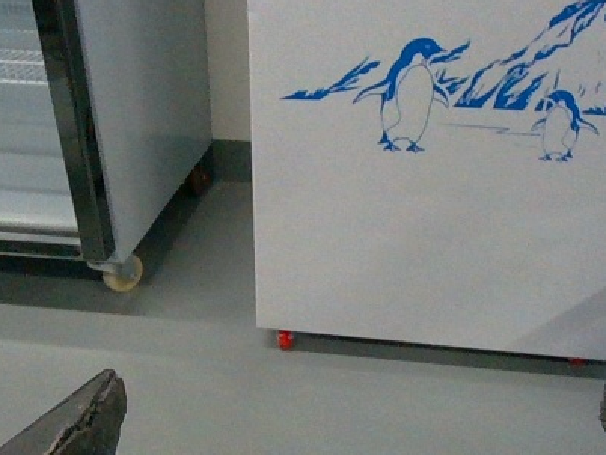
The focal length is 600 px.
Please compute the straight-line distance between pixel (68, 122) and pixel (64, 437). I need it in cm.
78.7 cm.

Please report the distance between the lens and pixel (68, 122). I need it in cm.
79.8 cm.

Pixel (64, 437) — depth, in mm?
78 mm.

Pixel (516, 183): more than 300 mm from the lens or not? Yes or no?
Yes.

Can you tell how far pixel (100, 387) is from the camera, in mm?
90 mm.

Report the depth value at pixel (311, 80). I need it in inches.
27.3 in.

